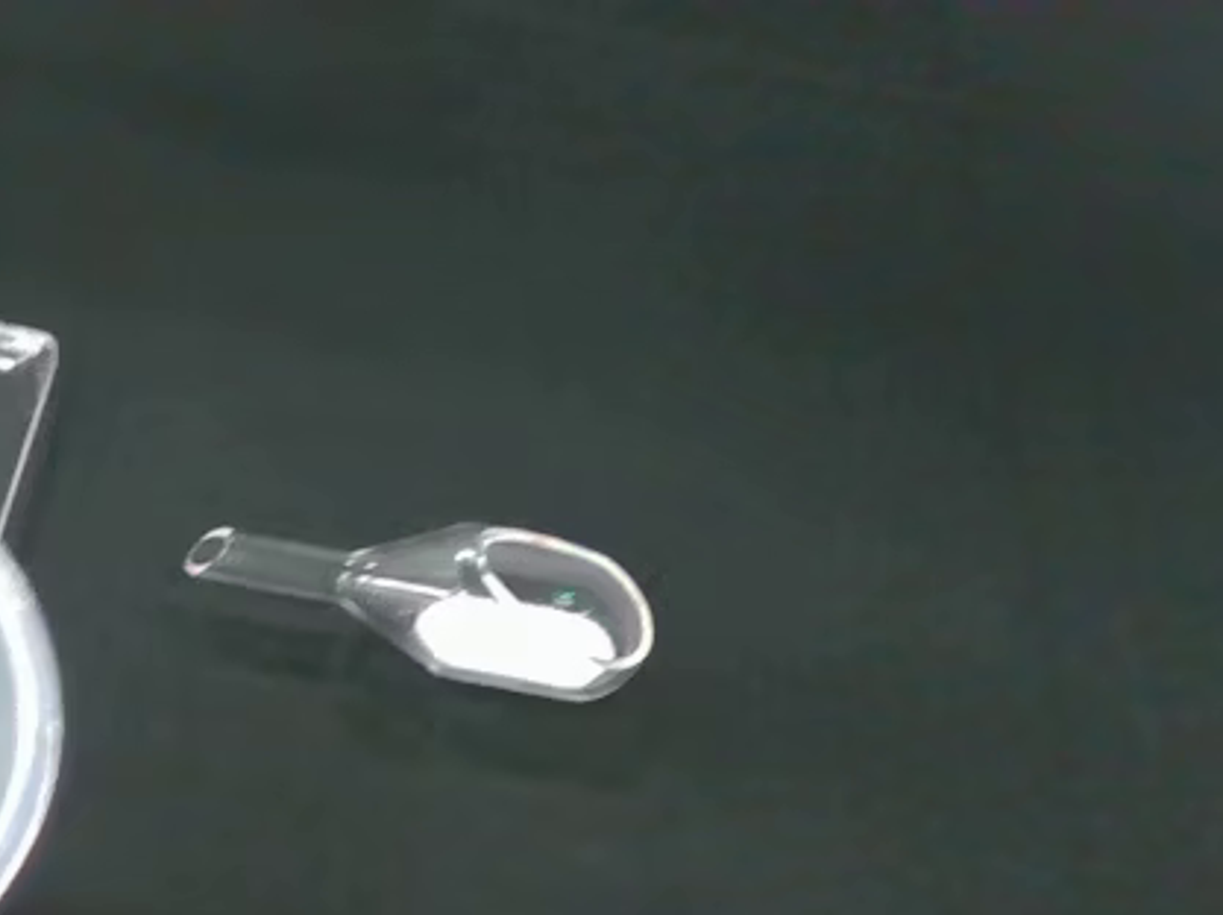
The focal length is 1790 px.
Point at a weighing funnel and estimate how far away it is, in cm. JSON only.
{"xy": [491, 608], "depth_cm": 41.4}
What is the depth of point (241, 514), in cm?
42.9
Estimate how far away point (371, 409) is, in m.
0.458
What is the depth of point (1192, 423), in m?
0.523
